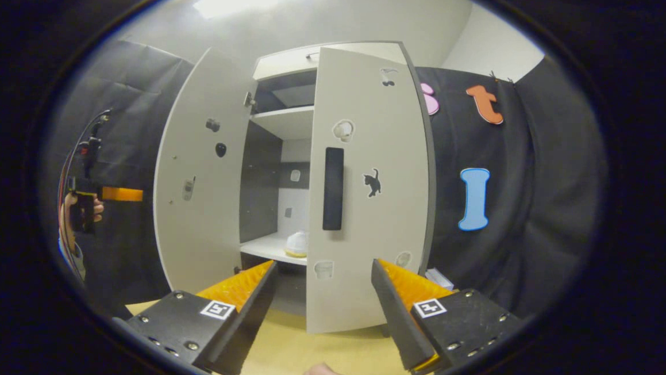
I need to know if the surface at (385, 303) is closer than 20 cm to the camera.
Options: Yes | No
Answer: Yes
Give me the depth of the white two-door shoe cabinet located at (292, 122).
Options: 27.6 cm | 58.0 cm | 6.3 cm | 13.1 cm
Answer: 58.0 cm
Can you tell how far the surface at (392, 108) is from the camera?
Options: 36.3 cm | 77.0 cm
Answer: 36.3 cm
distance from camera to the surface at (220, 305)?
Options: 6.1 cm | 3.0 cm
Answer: 6.1 cm
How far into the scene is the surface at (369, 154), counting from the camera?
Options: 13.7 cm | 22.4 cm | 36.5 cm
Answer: 36.5 cm
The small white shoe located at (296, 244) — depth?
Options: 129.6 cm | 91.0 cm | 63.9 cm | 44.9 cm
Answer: 44.9 cm
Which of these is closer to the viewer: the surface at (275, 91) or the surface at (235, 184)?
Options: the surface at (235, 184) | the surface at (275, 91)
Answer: the surface at (235, 184)
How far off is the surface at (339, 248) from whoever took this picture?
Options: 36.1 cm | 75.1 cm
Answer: 36.1 cm
